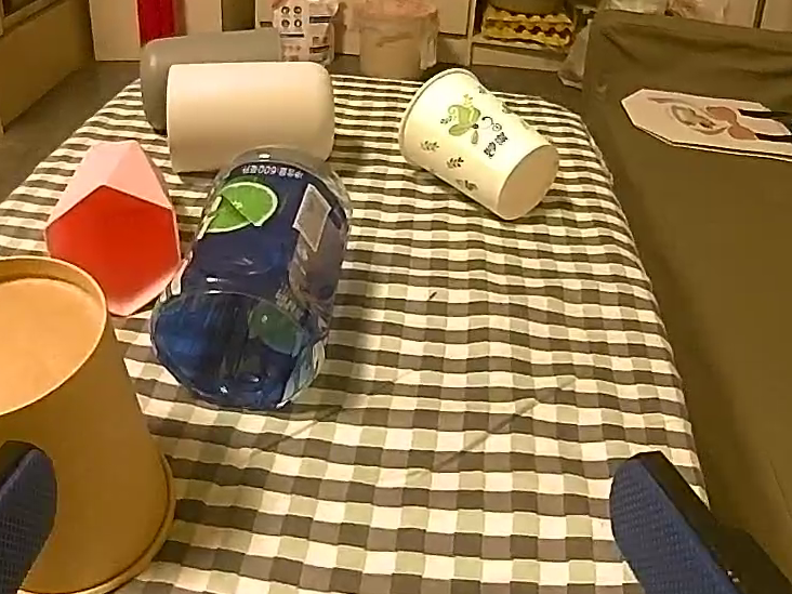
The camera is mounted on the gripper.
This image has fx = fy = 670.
Q: The pink hexagonal cup seen at (x=113, y=224) is the destination. Which way should the white cup seen at (x=249, y=114) be pushed: left or right?
A: Left
Q: For a robot that picked up the printed paper cup seen at (x=478, y=143), which way would it carry it to reach the white cup seen at (x=249, y=114), left or right in the frame?
A: Left
Q: If a person carried the blue plastic bottle to the printed paper cup seen at (x=478, y=143), would they be moving it farther from the camera or closer to the camera?
A: Farther
Q: Which horizontal direction in the frame leads the printed paper cup seen at (x=478, y=143) to the blue plastic bottle?
A: Left
Q: The gripper's maximum opening is 4 cm. Is the printed paper cup seen at (x=478, y=143) narrow enough to go between the fingers?
A: No
Q: The white cup seen at (x=249, y=114) stays where it is. Does the blue plastic bottle need to move up or down in the image to get there?
A: Up
Q: Would you say the blue plastic bottle is farther from the viewer than the white cup seen at (x=249, y=114), or closer to the viewer?
A: Closer
Q: If the printed paper cup seen at (x=478, y=143) were slid to the blue plastic bottle, which way would it move in the image, down or up?
A: Down
